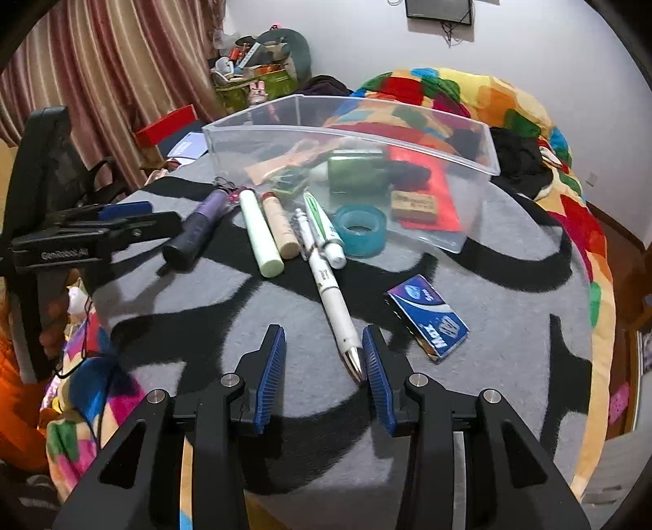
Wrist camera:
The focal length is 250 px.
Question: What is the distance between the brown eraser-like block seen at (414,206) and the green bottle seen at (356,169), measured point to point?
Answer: 47 mm

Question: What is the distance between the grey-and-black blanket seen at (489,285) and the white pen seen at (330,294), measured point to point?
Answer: 112 mm

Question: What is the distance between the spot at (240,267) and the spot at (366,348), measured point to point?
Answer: 104 mm

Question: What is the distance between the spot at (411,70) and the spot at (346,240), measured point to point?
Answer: 895 mm

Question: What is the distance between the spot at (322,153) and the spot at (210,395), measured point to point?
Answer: 163 mm

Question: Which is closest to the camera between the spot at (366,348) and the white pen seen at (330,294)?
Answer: the spot at (366,348)

